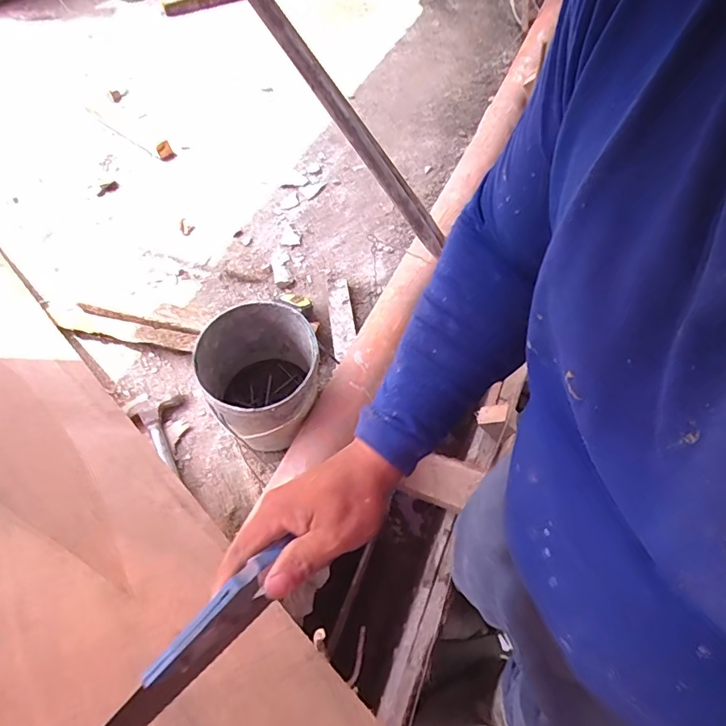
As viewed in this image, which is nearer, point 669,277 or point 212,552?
point 669,277

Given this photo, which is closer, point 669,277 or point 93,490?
point 669,277

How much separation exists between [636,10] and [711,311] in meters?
0.124

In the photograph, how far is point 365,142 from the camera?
0.602 metres

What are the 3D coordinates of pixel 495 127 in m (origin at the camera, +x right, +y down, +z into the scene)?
(0.306, -0.542, 1.099)

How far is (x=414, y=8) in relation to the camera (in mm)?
1714

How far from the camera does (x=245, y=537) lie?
34.8 centimetres

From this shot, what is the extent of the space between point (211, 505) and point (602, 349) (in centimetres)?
69.6

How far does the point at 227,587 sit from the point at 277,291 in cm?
70.9

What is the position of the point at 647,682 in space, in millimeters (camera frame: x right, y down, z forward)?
(148, 167, 249)

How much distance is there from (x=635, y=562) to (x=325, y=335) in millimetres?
734

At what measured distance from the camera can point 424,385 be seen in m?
0.387

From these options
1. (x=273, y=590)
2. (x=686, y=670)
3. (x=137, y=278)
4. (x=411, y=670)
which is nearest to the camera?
(x=686, y=670)

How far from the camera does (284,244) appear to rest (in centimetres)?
103.1

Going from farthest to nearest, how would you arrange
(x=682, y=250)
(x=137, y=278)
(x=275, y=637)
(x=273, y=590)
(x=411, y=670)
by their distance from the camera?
(x=137, y=278) → (x=411, y=670) → (x=275, y=637) → (x=273, y=590) → (x=682, y=250)

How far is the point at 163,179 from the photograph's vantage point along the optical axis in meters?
1.148

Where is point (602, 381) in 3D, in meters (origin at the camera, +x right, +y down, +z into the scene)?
(0.112, 0.008, 0.223)

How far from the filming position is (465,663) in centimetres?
112.0

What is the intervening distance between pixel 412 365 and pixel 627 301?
0.699 feet

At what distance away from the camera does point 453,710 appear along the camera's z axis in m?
1.077

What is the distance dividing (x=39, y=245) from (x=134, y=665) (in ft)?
2.897

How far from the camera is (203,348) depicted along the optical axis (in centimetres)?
72.5

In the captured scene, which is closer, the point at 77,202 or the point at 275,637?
the point at 275,637
